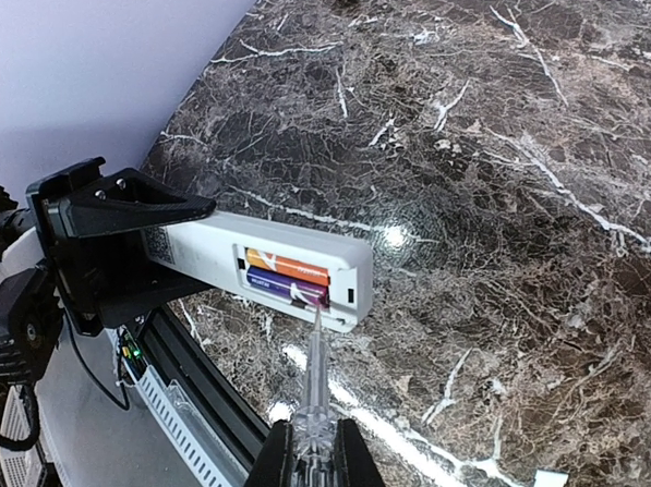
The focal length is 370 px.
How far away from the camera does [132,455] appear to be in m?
0.424

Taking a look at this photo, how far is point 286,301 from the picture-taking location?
16.2 cm

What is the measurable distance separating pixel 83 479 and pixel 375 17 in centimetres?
87.8

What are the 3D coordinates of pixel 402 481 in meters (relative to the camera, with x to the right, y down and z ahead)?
(0.067, 0.201, 0.269)

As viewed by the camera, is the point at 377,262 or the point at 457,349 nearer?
the point at 457,349

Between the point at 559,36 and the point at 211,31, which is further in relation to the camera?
the point at 211,31

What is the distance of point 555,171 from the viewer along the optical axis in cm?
28.2

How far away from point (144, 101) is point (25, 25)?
266mm

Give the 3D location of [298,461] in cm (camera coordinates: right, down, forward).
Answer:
(-0.6, 5.2, 7.9)

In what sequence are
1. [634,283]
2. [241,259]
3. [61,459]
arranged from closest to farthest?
1. [241,259]
2. [634,283]
3. [61,459]

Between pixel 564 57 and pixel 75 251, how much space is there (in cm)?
45.0

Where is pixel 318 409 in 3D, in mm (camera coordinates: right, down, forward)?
(-2, 45, 94)

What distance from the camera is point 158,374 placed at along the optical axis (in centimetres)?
44.0

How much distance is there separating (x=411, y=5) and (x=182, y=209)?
424 millimetres

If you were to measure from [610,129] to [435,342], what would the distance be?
0.831ft

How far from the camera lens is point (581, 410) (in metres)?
0.220

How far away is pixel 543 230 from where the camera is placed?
276 millimetres

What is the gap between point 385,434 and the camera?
11.42 inches

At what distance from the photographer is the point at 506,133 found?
12.34 inches

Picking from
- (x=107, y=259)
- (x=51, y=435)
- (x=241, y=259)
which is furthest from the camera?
(x=51, y=435)

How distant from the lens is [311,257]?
146 mm

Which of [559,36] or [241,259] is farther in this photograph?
[559,36]

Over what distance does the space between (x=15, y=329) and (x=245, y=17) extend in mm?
679
